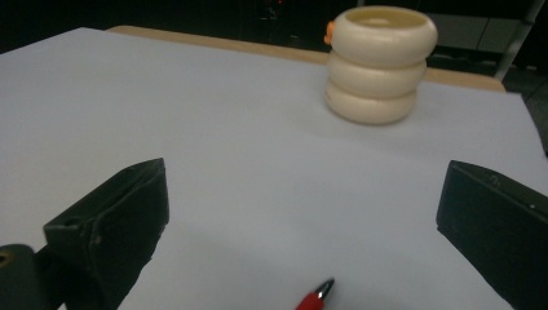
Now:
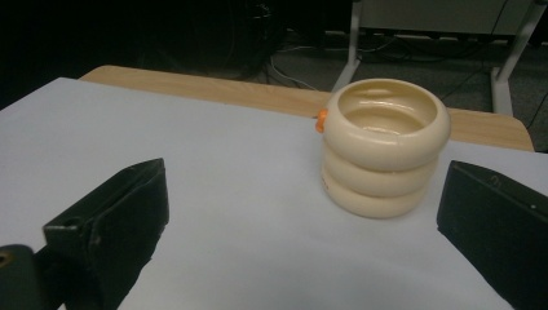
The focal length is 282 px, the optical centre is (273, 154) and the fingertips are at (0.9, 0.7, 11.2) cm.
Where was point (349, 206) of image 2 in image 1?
[350, 113]
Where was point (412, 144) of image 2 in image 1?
[405, 40]
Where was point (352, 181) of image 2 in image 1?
[353, 82]
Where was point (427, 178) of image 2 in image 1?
[416, 83]
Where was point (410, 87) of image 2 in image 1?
[404, 13]
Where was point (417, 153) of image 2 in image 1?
[409, 48]
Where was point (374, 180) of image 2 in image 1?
[372, 78]
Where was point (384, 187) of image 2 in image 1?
[381, 86]
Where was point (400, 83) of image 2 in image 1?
[396, 10]
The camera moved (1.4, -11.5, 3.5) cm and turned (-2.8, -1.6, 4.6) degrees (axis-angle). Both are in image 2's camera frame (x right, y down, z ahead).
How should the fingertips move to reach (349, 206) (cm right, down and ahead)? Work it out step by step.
In image 1: (350, 113)
Lens distortion: small
Corrected for the turn = (350, 113) rotated by (2.8, 1.6, -4.6) degrees = (355, 92)
Parallax in y = 92 - 206 = -114 px
Pixels from centre = 92 - 154 = -62 px
Depth = (focal length * move down - pixels from centre * move ahead) / parallax = (282 * (-11.5) - (-62) * 3.5) / (-114) = (-3243 - (-217)) / (-114) = -3026 / (-114) = 26.5 cm
Right of the camera = (x - centre x) * depth / focal length = (349 - 273) * 26.5 / 282 = 7.1 cm
Down from the camera = (y - centre y) * depth / focal length = (206 - 154) * 26.5 / 282 = 4.9 cm
From the fingertips = (right, down, depth) - fingertips = (7.1, 4.9, 26.5) - (0.9, 0.7, 11.2) = (6.2, 4.2, 15.3) cm
Between the fingers? no
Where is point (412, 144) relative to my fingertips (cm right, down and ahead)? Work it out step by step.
In image 1: (405, 40)
Lens distortion: small
Corrected for the turn = (405, 40) rotated by (2.8, 1.6, -4.6) degrees = (407, 11)
Parallax in y = 11 - 144 = -133 px
Pixels from centre = 11 - 154 = -143 px
Depth = (focal length * move down - pixels from centre * move ahead) / parallax = (282 * (-11.5) - (-143) * 3.5) / (-133) = (-3243 - (-500.5)) / (-133) = -2742.5 / (-133) = 20.6 cm
Right of the camera ≈ 10.3 cm
Down from the camera ≈ -0.8 cm
From the fingertips = (right, down, depth) - fingertips = (10.3, -0.8, 20.6) - (0.9, 0.7, 11.2) = (9.4, -1.5, 9.4) cm
Between the fingers? no
